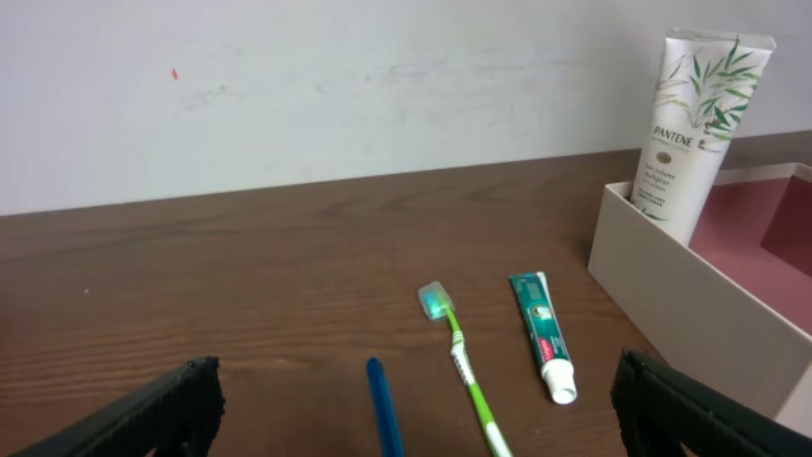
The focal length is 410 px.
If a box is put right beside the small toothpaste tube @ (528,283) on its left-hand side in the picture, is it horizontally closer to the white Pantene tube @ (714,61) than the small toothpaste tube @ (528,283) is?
no
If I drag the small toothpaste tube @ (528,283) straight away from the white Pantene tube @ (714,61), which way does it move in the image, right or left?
left
